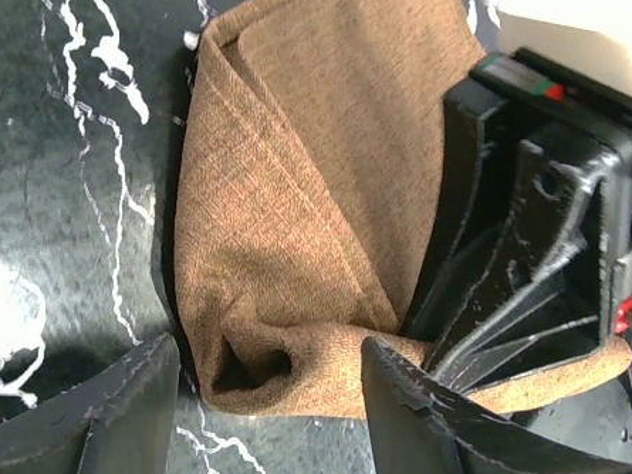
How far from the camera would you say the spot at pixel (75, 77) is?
15.8 cm.
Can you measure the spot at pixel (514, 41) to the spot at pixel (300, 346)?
11.5 cm.
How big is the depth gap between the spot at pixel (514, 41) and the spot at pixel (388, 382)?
5.7 cm.
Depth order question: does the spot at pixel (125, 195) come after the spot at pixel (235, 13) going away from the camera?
No.
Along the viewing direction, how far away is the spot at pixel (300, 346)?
16.6 cm.
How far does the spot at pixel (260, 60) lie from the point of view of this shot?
20.3 cm.
